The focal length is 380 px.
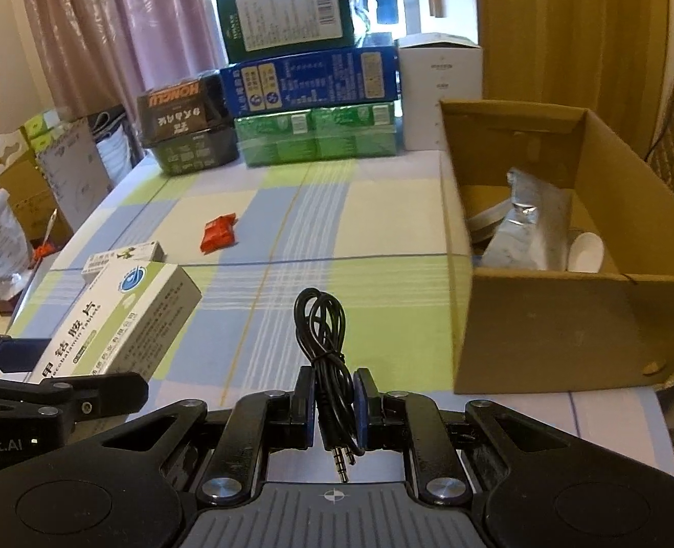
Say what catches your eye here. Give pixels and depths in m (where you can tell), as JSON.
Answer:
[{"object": "open cardboard box", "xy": [563, 335], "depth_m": 0.223}, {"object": "coiled black audio cable", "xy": [326, 341]}, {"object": "small white cup", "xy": [586, 251], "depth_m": 0.318}, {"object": "silver foil pack", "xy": [521, 227], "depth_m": 0.304}]

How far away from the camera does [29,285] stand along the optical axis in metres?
0.801

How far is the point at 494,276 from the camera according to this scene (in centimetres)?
20.3

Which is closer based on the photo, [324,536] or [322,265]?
[324,536]

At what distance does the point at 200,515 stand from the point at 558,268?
34.2cm

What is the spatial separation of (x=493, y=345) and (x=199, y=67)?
5.507 feet

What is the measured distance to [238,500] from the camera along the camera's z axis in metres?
0.052

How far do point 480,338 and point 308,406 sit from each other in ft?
0.566

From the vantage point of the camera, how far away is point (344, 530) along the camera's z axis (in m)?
0.047

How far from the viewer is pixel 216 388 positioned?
1.062ft

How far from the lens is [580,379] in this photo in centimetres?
25.2

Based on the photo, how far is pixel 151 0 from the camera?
3.889 feet

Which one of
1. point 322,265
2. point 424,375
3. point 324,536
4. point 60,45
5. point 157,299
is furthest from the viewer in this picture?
point 60,45

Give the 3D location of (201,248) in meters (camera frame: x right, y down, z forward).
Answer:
(-0.176, -0.034, 0.477)

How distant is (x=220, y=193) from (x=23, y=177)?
3.170ft

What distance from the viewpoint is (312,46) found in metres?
0.502

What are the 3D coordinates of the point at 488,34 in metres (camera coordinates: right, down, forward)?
(0.300, -0.476, 0.607)

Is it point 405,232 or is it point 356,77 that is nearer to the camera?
point 405,232
